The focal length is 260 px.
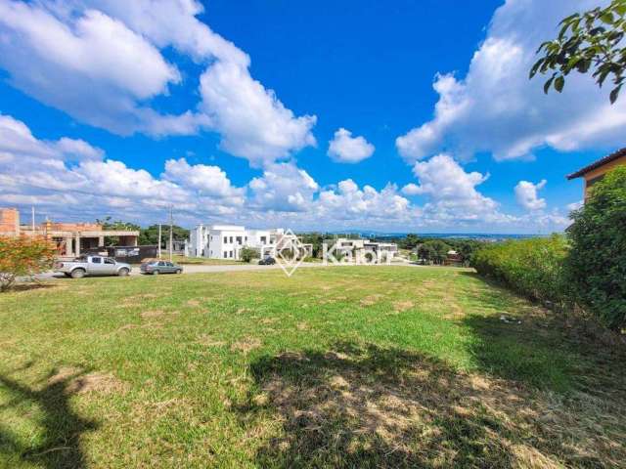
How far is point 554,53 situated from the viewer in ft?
5.34

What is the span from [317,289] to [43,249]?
11.8 metres

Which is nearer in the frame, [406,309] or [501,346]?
[501,346]

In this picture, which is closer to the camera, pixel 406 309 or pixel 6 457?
pixel 6 457

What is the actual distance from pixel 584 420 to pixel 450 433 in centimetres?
162

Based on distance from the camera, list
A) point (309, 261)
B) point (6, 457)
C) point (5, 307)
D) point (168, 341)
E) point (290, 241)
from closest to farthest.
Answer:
point (6, 457), point (168, 341), point (5, 307), point (290, 241), point (309, 261)

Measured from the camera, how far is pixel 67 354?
172 inches

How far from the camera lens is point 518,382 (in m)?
3.68

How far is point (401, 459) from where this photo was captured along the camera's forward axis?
2.29 m

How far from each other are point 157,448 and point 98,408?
1.12 m

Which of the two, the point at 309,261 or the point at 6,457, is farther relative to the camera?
the point at 309,261

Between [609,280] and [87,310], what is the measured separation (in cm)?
1173

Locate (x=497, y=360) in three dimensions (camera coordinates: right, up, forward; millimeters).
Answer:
(3212, -2189, 4449)

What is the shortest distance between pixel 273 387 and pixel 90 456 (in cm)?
186

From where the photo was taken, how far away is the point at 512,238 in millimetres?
18141

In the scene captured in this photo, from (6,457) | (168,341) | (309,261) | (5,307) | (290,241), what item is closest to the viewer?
(6,457)

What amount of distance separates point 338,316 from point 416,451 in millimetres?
4757

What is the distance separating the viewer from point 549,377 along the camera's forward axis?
3822mm

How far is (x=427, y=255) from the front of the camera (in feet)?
227

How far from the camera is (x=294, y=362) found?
4.18 metres

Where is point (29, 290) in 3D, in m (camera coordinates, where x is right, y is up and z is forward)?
(-11.74, -2.33, 10.59)

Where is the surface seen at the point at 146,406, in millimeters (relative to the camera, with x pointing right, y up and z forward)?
(-1956, -2025, 2996)

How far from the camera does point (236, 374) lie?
3.79m
